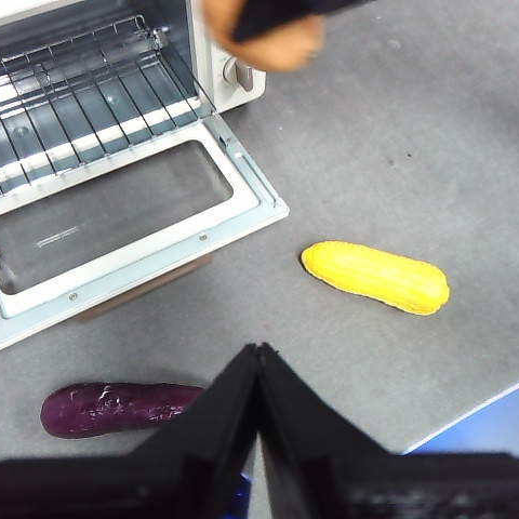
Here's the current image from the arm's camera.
fingertips to the purple eggplant along approach axis ... 21.2 cm
depth of the held potato ... 24.6 cm
the held potato lateral position vs fingertips ... 0.6 cm right
the purple eggplant left or right of hand ... left
fingers-to-held potato vertical offset, tool frame ... 9.0 cm up
